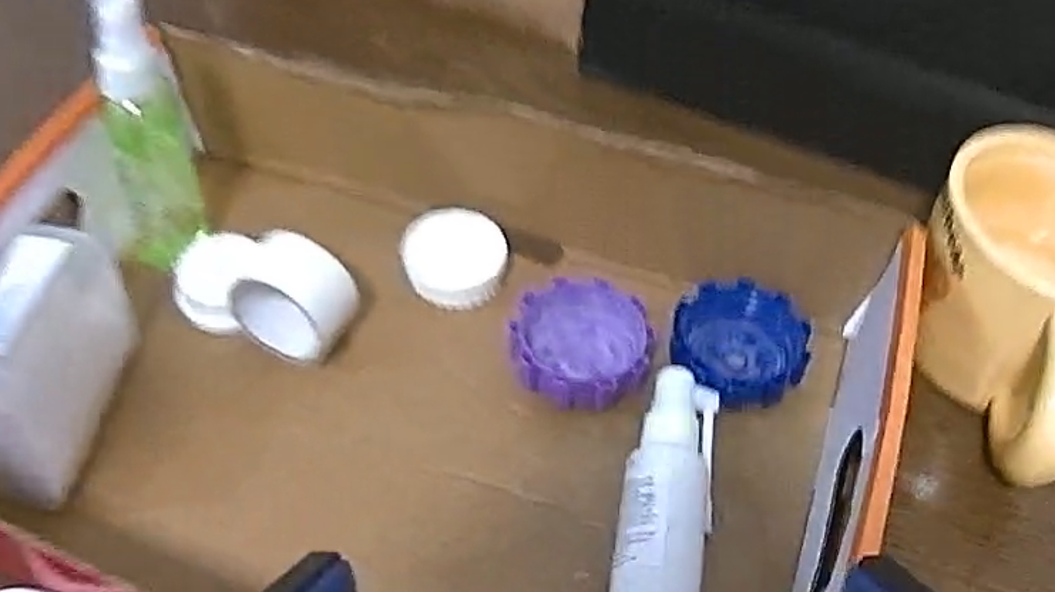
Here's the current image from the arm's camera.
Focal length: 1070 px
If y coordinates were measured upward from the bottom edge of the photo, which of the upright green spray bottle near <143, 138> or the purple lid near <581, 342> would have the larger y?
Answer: the upright green spray bottle
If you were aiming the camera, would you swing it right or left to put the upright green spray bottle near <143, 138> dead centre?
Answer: left
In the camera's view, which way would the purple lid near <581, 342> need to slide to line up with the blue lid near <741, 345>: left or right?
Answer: right
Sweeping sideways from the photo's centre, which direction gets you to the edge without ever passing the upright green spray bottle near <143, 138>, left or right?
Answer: right
